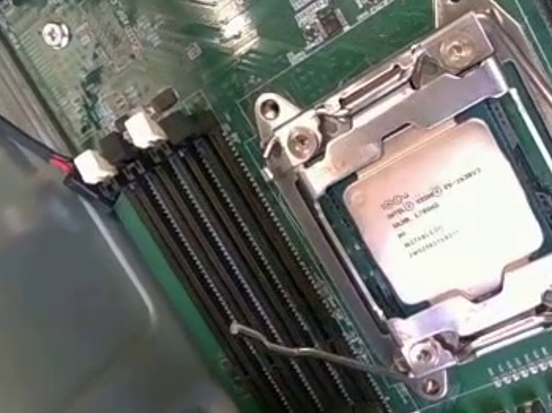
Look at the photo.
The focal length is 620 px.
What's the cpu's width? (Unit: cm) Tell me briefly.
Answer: About 4 centimeters.
